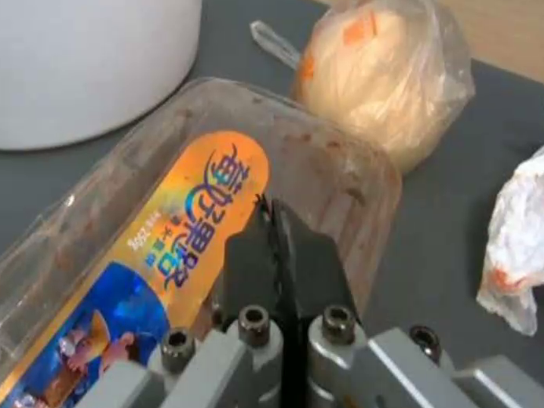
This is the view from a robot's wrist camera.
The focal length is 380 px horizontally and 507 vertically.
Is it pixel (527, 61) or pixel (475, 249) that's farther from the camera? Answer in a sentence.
It would be pixel (527, 61).
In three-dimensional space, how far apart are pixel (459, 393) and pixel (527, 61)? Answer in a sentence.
I get 32 cm.
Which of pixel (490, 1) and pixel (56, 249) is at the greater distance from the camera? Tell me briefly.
Pixel (490, 1), by depth.
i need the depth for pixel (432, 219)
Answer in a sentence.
The camera is 20 cm from pixel (432, 219).
